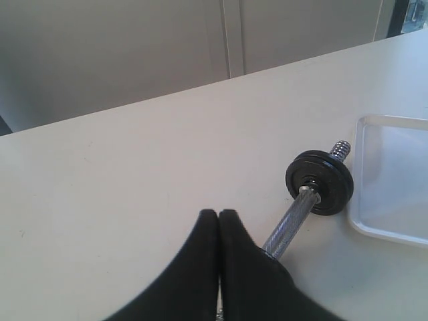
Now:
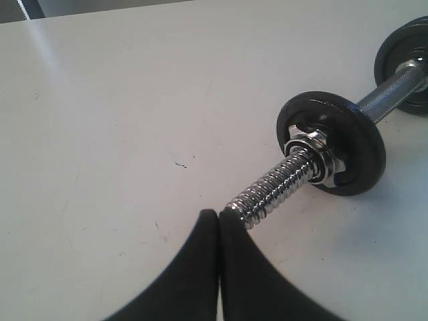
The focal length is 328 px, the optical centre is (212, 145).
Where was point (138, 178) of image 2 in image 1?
hidden
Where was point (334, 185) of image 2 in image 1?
hidden
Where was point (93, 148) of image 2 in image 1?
[87, 284]
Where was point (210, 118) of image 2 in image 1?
[174, 238]
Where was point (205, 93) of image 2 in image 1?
[167, 211]
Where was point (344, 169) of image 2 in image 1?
hidden
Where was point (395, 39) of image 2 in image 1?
[294, 167]
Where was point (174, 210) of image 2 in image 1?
out of view
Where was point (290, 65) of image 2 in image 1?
[228, 171]
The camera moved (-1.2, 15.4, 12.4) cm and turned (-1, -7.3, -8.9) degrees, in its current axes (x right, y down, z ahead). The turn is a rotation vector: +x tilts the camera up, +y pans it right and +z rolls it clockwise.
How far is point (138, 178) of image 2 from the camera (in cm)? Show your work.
Same point in image 1: hidden, so can't triangulate
Depth by eye: about 30.8 cm
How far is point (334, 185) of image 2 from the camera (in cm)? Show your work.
Same point in image 1: hidden, so can't triangulate
Depth by eye: about 25.3 cm
